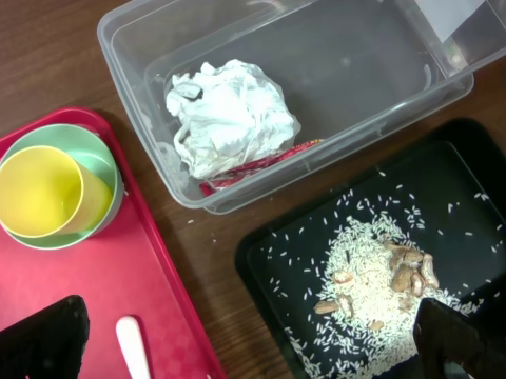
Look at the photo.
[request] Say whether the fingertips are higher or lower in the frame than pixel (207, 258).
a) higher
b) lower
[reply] b
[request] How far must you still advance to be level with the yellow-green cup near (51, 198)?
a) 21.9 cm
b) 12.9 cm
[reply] a
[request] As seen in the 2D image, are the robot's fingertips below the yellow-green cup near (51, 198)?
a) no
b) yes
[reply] b
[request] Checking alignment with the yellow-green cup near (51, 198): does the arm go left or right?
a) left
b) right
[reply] a
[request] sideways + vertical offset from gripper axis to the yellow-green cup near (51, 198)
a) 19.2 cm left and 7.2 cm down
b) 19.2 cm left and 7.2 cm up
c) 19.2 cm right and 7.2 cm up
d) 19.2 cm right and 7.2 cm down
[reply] a
